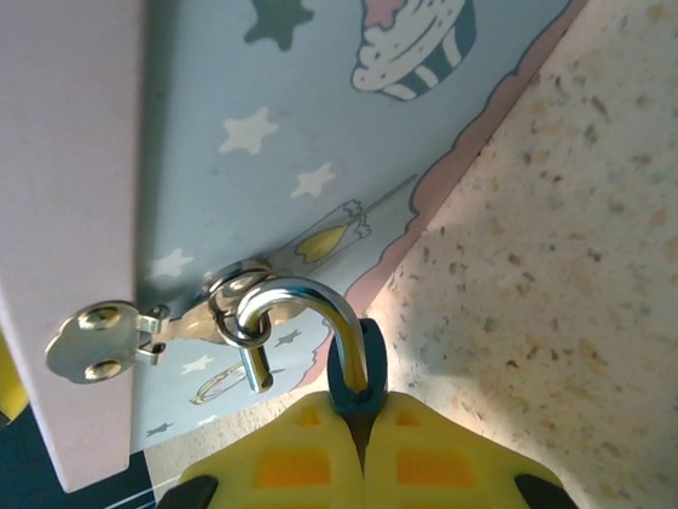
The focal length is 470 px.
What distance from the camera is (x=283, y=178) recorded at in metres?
0.068

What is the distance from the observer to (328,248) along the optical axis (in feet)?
0.294

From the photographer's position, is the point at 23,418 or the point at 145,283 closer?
the point at 145,283

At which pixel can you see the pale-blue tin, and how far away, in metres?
(297, 111), 0.059 metres

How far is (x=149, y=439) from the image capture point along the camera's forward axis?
0.432 ft

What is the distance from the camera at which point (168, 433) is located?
13.5 centimetres

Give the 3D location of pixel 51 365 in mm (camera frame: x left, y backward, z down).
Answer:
(45, -75, 17)

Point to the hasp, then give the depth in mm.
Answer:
[152, 329], 81 mm

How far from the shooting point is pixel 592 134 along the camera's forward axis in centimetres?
6.7

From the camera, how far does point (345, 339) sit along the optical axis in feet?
0.270

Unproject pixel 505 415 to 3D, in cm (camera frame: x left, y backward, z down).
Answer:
(-3.3, -9.2, 3.2)

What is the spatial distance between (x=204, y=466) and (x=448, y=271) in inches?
2.27

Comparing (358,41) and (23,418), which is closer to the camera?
(358,41)

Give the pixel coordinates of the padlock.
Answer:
[359, 370]

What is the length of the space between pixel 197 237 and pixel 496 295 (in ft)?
0.179

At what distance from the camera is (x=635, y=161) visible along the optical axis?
63 mm

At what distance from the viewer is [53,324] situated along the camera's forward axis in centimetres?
7.1

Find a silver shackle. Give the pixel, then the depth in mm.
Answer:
(302, 304), 80 mm

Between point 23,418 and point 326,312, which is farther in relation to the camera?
point 23,418

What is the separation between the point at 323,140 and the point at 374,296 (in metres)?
0.062

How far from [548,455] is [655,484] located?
1.9 cm
